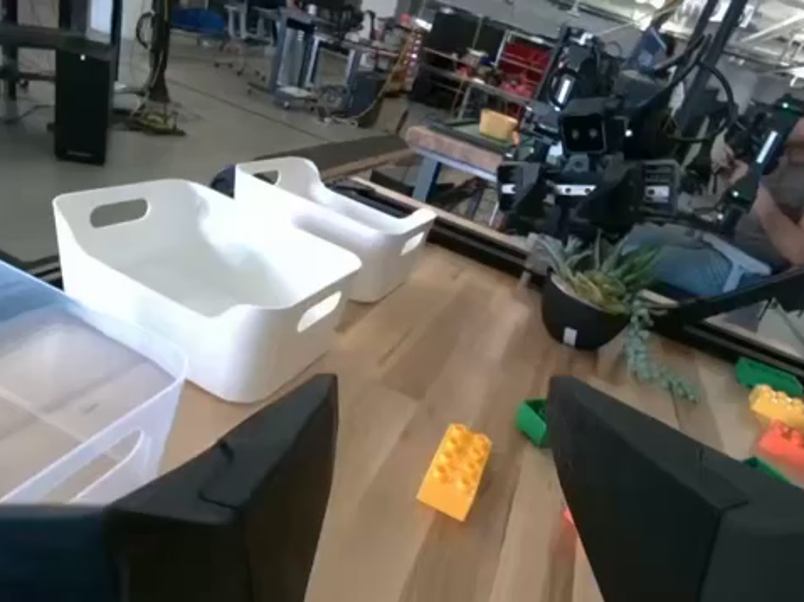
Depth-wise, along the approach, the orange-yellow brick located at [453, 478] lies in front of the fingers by 177 mm.
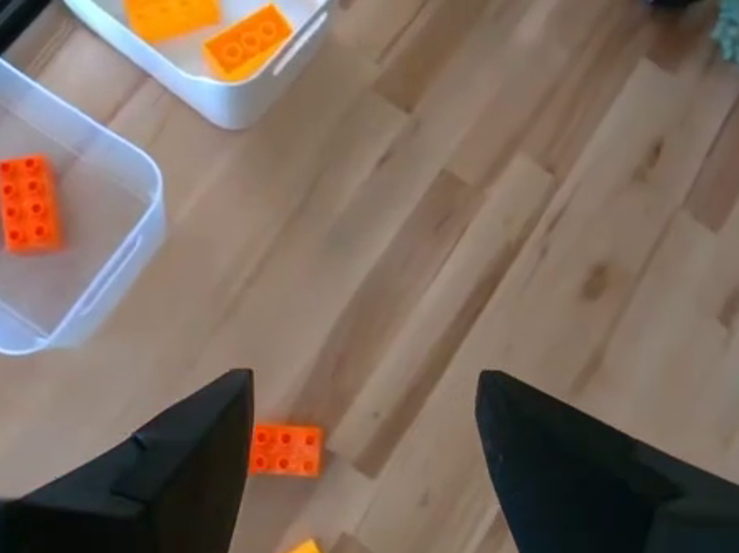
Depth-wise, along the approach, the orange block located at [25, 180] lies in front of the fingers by 267 mm.
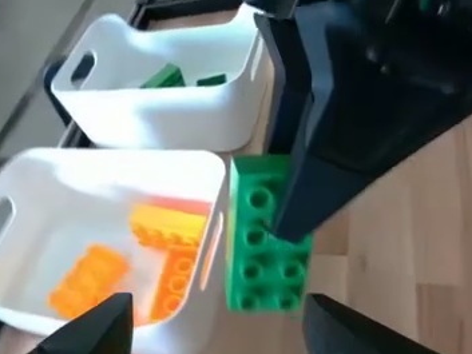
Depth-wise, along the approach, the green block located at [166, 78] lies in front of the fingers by 391 mm.
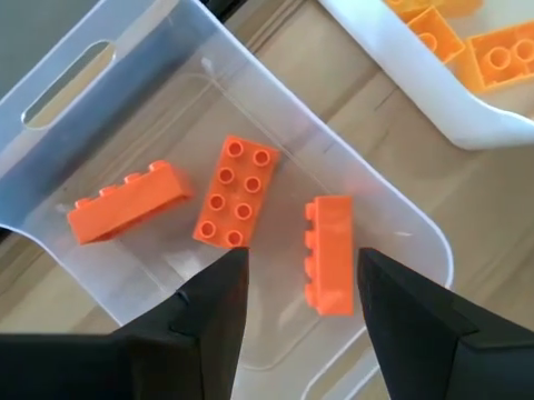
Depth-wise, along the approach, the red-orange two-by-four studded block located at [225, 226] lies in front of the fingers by 90 mm.
